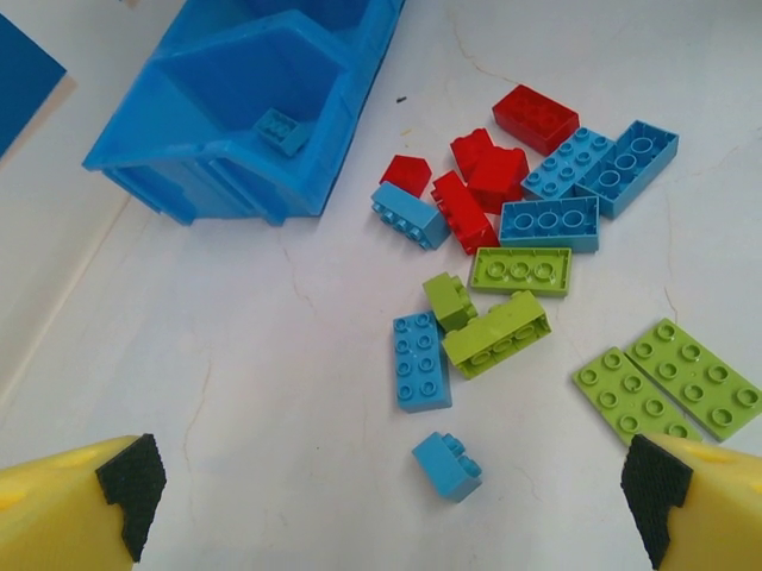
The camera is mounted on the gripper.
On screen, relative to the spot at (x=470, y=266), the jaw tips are lower.
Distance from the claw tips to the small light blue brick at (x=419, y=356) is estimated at 221 mm.
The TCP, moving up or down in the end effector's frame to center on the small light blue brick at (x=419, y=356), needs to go 107 mm down.
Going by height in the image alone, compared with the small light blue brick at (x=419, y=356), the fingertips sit lower.
